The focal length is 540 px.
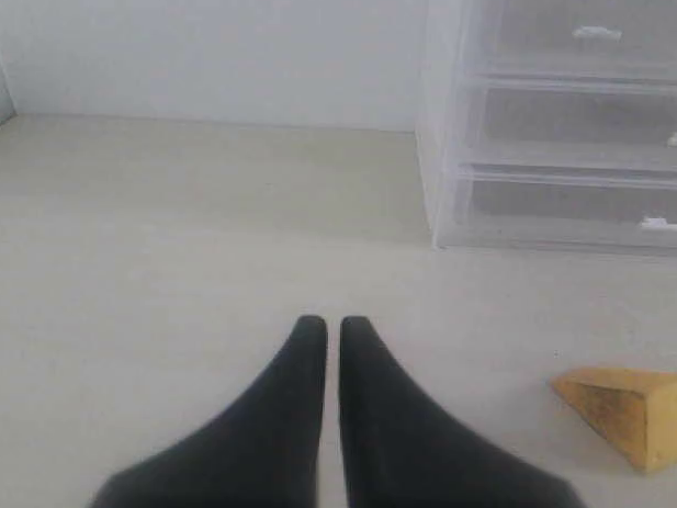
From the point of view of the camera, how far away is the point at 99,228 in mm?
488

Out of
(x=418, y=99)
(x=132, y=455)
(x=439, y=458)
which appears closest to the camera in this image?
(x=439, y=458)

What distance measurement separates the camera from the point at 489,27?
35.1 cm

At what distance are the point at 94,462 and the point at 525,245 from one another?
1.163ft

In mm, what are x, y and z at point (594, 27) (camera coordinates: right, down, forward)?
(172, -152, 360)

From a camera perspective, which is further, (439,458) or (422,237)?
(422,237)

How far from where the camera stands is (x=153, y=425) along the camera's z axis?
32.2 centimetres

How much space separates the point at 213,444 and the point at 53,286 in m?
0.41

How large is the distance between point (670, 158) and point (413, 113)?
27.8 cm

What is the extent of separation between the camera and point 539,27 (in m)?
0.36

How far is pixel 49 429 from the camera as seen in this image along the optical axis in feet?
1.05

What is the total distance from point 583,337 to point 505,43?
210 millimetres

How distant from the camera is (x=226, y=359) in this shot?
362mm

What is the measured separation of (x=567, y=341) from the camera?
37.7 centimetres

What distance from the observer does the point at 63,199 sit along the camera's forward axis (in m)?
0.53

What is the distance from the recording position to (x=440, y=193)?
1.404 feet

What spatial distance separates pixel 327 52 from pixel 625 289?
1.226ft

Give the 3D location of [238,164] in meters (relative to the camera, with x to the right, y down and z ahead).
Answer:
(-0.110, -0.099, 0.590)

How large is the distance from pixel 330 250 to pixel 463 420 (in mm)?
187

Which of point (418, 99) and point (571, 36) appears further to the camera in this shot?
point (418, 99)

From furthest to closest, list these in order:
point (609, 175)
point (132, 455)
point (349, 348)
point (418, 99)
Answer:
point (418, 99)
point (609, 175)
point (132, 455)
point (349, 348)

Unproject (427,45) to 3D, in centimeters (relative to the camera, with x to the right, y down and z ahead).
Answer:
(8.7, -20.3, 52.0)
